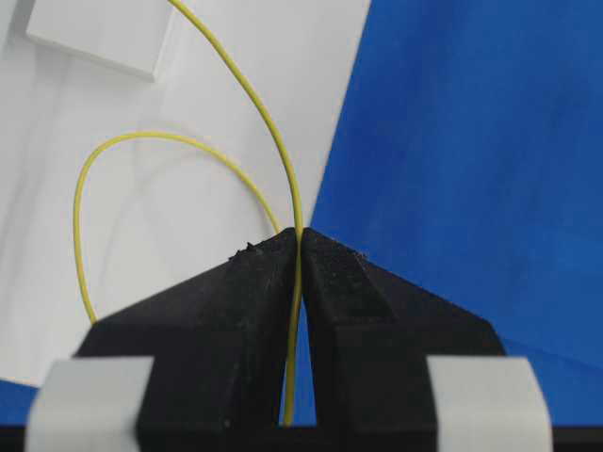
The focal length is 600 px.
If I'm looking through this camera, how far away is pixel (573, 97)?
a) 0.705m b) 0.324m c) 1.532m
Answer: b
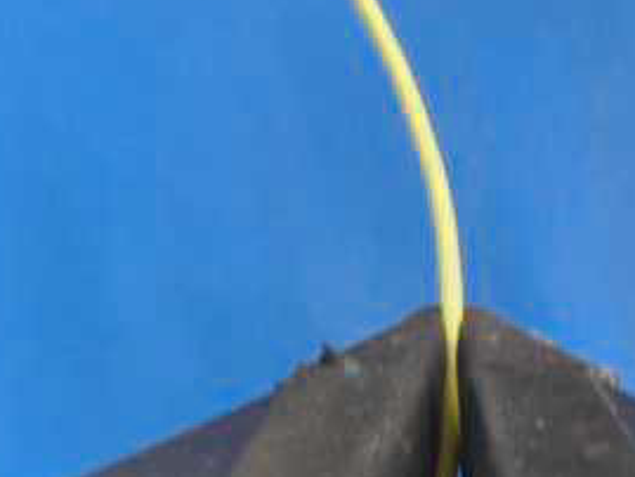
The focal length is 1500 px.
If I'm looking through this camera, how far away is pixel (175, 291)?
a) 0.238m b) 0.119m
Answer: a
